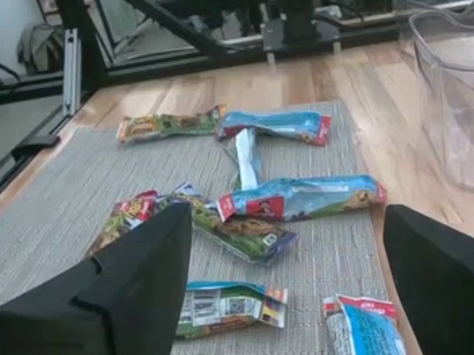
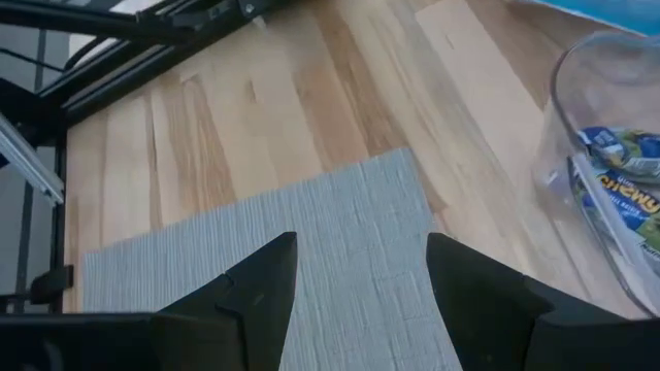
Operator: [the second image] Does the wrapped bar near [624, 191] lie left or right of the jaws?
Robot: That's right.
